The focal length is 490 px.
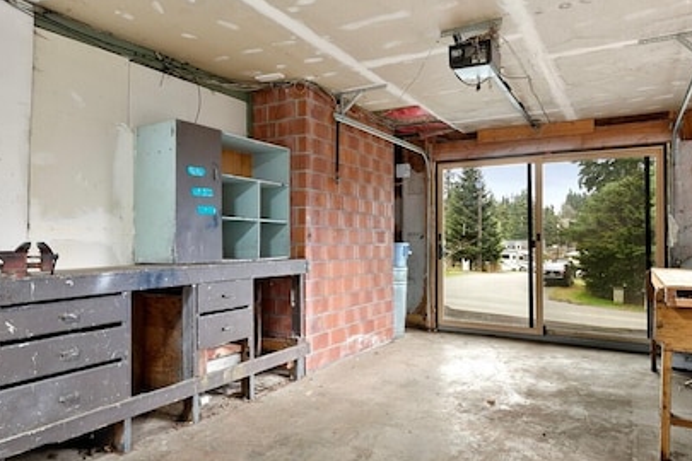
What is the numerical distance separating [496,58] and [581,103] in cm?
226

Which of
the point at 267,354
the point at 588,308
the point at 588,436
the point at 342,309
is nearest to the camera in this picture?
the point at 588,436

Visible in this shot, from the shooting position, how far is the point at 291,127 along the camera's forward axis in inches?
171

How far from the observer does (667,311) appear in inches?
102

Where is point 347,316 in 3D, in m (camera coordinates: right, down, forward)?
(0.00, 0.86, 4.83)

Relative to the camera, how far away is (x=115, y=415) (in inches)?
95.9

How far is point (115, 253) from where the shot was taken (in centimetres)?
321

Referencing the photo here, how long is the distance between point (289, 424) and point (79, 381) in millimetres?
1291

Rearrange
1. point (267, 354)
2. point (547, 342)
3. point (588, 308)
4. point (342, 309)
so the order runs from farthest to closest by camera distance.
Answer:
point (588, 308)
point (547, 342)
point (342, 309)
point (267, 354)

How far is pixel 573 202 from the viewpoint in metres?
6.83

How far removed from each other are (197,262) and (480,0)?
2391 mm

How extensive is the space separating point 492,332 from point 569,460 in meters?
3.51

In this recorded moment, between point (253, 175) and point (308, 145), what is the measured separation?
56 centimetres

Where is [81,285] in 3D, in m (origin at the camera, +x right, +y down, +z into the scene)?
(-1.30, 0.27, 2.31)

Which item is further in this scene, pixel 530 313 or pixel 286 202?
pixel 530 313

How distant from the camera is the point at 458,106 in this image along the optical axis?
16.6 ft

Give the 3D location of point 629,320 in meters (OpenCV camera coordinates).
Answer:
(3.96, 1.27, 7.05)

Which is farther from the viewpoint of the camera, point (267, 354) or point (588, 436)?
point (267, 354)

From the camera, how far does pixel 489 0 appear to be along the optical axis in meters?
2.83

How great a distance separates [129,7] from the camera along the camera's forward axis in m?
2.81

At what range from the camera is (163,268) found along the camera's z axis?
2.80m

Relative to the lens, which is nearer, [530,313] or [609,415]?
[609,415]

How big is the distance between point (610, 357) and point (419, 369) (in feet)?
6.95
